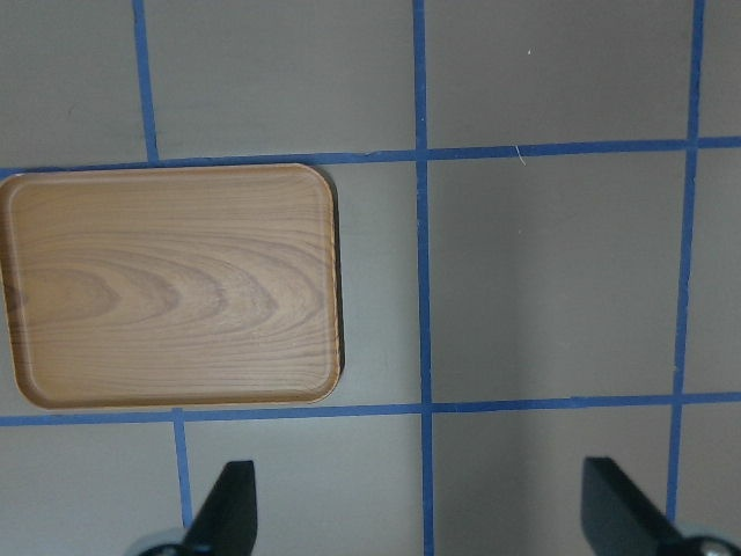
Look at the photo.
<question>Where in the image can you see the tray?</question>
<answer>[174, 284]</answer>
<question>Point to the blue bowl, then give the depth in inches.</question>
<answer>Not found.</answer>
